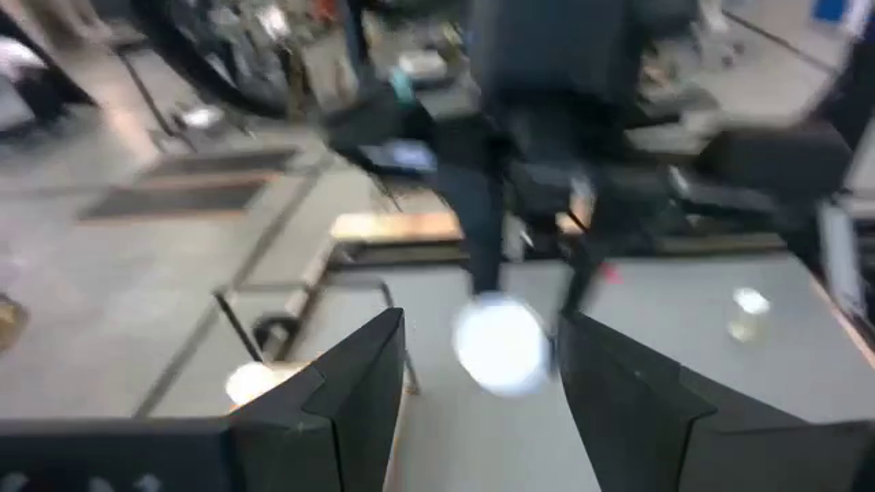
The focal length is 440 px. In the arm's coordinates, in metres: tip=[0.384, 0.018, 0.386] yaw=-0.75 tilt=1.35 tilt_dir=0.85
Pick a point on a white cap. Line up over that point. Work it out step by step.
White cap: at (499, 340)
Going straight down, the gripper lands: below the picture
Gap right in the picture ≈ 0.005 m
Gap up in the picture ≈ 0.014 m
Picture right, in the arm's axes = (cos(yaw), sin(yaw)) = (cos(-0.75), sin(-0.75)) = (0.732, -0.682)
Picture up, in the arm's axes = (-sin(yaw), cos(yaw)) = (0.682, 0.732)
Move = gap right × picture right + gap up × picture up = 0.005 × (0.732, -0.682) + 0.014 × (0.682, 0.732) = (0.013, 0.007) m
New position = tip + move = (0.384, 0.018) + (0.013, 0.007) = (0.397, 0.025) m
Distance to move = √(0.013² + 0.007²) = 0.015 m
Lined up before the move (within 0.02 m)? 0.015 < 0.02, so yes
